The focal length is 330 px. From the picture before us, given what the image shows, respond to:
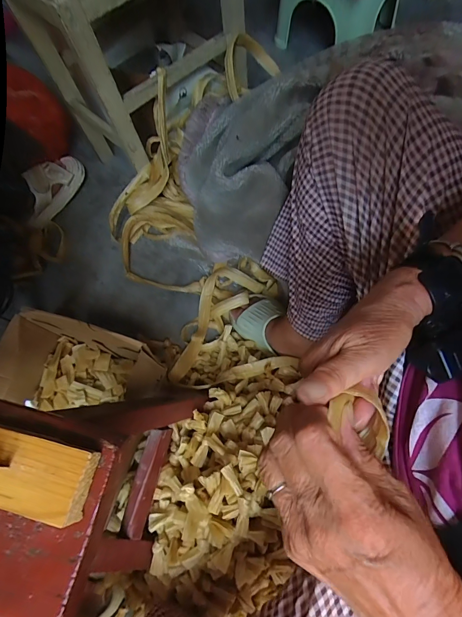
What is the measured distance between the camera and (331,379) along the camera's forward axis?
201 millimetres

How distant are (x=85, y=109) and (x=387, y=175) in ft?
2.302

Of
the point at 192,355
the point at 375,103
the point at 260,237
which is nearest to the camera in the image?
the point at 375,103

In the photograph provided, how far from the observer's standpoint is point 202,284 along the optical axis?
2.335ft

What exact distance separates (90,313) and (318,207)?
0.573 metres

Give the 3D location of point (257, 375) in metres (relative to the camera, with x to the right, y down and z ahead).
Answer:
(0.047, 0.119, 0.580)

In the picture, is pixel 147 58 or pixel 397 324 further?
pixel 147 58

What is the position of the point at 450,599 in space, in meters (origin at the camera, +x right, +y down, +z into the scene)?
(0.103, 0.137, 0.154)

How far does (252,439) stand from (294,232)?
0.293 metres

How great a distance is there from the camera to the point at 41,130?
2.675ft

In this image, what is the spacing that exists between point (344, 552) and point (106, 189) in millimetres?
931

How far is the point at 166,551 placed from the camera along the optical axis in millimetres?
425

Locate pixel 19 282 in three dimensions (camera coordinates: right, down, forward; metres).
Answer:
(-0.500, -0.062, 0.773)

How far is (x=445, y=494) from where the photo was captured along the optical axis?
0.228m

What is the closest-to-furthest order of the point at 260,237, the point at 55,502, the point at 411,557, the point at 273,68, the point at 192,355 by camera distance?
the point at 411,557 → the point at 55,502 → the point at 260,237 → the point at 192,355 → the point at 273,68

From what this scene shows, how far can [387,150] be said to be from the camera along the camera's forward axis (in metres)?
0.309

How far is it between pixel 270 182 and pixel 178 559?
21.87 inches

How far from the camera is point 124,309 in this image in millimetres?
747

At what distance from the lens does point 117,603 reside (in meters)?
0.535

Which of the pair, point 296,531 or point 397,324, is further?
point 397,324

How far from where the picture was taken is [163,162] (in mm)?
726

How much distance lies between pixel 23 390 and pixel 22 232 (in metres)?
0.449
